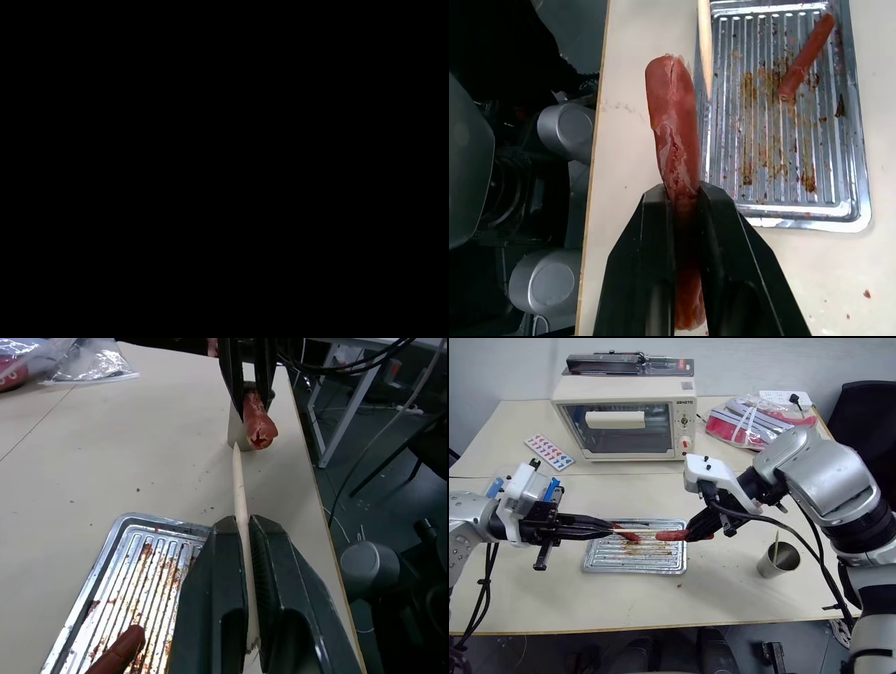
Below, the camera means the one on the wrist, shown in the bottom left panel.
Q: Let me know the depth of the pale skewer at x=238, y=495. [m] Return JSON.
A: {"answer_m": 0.12}
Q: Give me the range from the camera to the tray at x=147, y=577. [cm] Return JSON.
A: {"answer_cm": 23}
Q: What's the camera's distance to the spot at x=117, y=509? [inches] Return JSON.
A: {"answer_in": 12}
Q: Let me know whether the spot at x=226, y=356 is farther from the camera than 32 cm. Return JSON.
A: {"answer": false}
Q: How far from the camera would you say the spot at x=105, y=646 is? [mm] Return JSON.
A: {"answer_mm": 192}
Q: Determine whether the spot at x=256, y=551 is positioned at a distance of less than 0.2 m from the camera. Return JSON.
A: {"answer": true}
